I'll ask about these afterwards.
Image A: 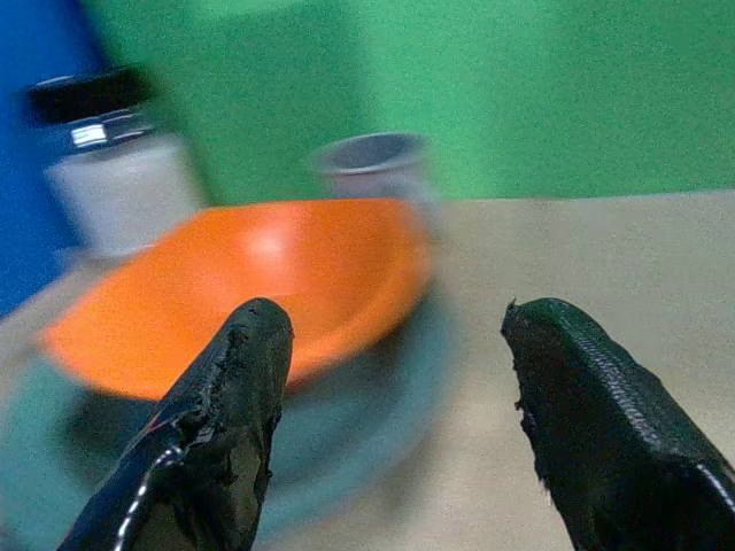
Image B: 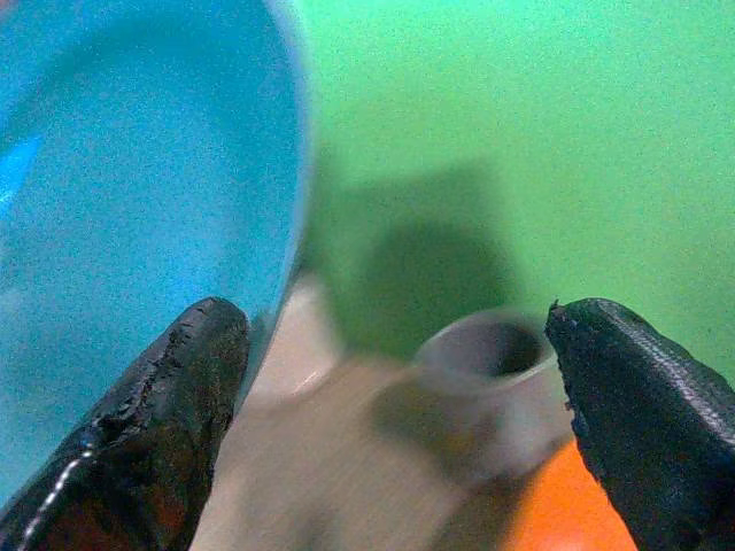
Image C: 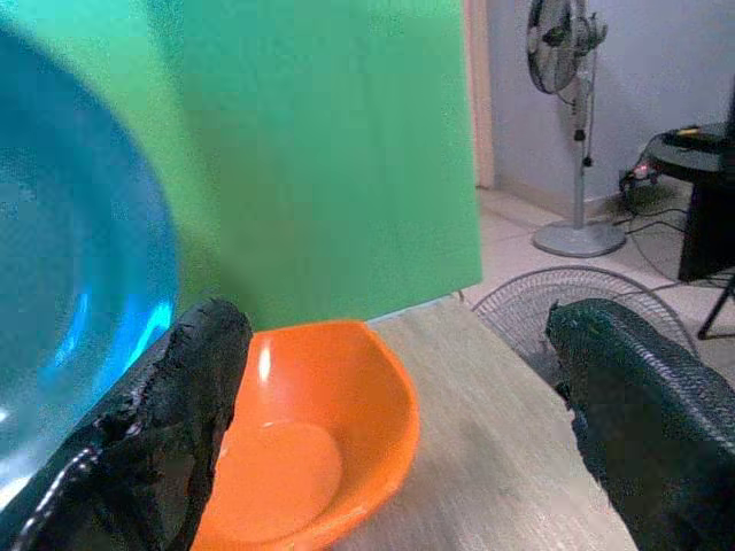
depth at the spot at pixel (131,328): 218 millimeters
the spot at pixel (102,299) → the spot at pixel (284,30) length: 241 millimeters
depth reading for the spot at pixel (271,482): 300 millimeters
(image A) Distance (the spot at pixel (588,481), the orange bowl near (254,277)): 270 millimeters
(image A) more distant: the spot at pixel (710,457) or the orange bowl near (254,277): the orange bowl near (254,277)
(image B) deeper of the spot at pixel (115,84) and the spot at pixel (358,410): the spot at pixel (358,410)
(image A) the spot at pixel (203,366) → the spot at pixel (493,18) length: 359 millimeters
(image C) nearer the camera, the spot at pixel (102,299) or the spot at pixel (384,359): the spot at pixel (102,299)
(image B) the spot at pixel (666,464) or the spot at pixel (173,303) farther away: the spot at pixel (173,303)
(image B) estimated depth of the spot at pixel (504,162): 311 millimeters
